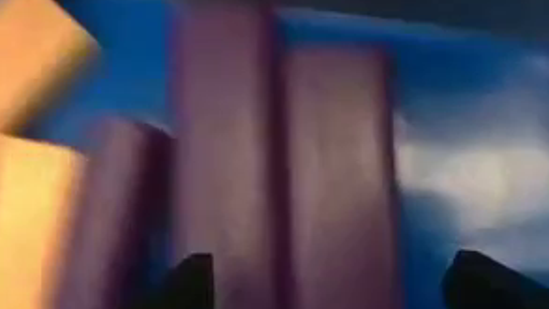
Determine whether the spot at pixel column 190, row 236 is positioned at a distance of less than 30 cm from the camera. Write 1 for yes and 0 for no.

1

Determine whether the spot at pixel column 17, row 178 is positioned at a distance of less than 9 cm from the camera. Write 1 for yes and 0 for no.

0

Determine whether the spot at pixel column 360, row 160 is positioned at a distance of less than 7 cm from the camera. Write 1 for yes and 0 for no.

0

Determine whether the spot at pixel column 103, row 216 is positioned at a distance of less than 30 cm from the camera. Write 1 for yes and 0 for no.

1

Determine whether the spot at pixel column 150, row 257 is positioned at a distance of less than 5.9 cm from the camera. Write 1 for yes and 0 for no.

0

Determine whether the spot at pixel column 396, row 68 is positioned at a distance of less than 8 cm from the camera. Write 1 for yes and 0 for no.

0

